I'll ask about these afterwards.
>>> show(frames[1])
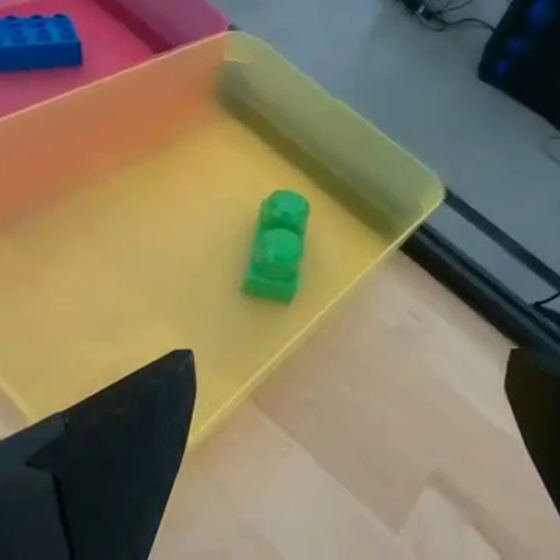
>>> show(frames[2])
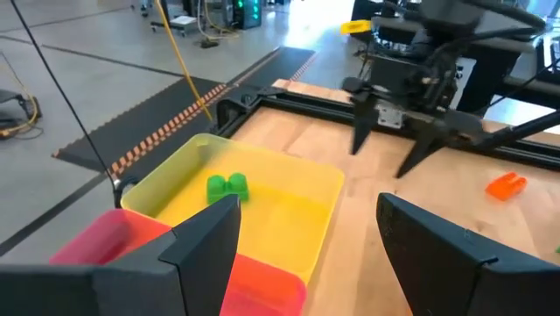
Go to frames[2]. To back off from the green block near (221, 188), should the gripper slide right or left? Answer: Right.
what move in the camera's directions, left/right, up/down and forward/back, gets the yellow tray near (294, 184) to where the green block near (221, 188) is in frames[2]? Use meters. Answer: Left: 0.112 m, down: 0.003 m, back: 0.033 m.
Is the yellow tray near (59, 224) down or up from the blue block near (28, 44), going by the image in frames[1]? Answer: Down.
